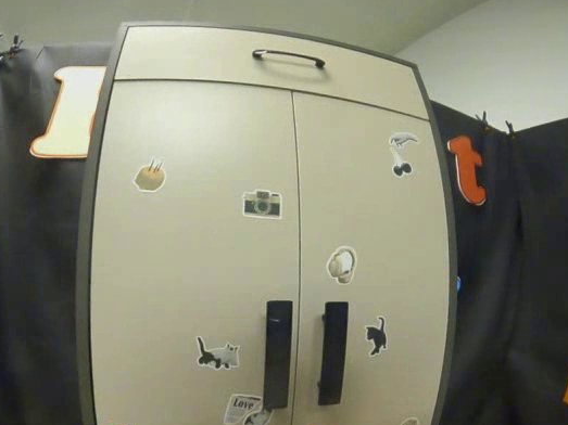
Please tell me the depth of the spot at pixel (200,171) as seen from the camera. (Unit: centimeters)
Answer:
About 39.1 centimeters from the camera.
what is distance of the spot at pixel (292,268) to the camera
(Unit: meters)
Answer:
Its depth is about 0.390 meters.
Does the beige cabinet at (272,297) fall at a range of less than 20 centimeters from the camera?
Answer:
no
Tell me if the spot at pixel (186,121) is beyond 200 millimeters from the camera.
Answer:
yes
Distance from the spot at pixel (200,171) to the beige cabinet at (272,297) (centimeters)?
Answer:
Roughly 18.2 centimeters.
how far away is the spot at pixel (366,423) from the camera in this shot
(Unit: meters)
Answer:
I'd say 0.368 meters.
